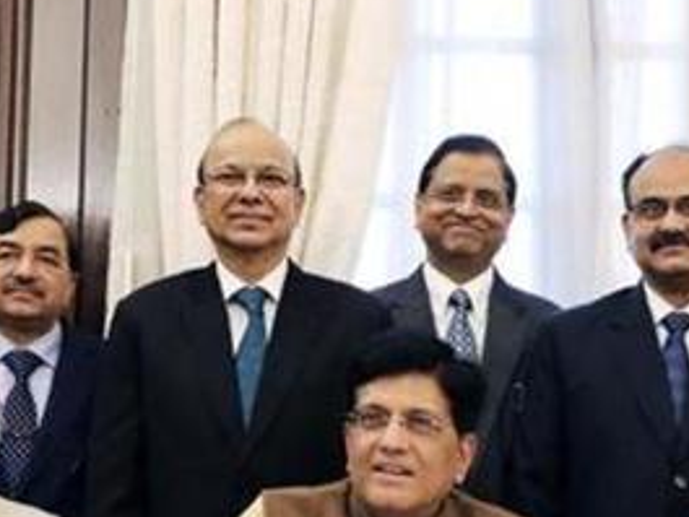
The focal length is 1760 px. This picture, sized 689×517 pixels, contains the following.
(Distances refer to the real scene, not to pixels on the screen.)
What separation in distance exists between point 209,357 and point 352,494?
0.55 meters

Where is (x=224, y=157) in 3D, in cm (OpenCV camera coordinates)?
(-24, -20, 347)

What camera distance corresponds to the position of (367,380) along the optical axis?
2929 millimetres

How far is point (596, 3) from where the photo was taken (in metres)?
4.63

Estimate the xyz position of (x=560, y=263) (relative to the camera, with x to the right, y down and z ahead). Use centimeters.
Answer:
(55, 1, 451)

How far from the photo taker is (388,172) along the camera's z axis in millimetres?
4541

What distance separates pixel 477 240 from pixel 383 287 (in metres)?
0.39

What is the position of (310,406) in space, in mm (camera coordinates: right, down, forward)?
(-64, 281, 3344)

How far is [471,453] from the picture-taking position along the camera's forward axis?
2988 mm

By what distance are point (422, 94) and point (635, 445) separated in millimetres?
1467

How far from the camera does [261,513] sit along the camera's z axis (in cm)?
292

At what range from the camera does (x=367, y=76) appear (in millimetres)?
4367

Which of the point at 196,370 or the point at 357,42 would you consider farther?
the point at 357,42

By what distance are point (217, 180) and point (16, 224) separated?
0.47 metres

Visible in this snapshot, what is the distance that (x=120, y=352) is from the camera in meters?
3.39

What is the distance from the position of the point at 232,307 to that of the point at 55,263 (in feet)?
1.36

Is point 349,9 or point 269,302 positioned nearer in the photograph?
point 269,302

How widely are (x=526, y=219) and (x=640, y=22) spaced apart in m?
0.60

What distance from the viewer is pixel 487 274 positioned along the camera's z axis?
387 centimetres

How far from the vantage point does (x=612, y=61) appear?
15.1 feet
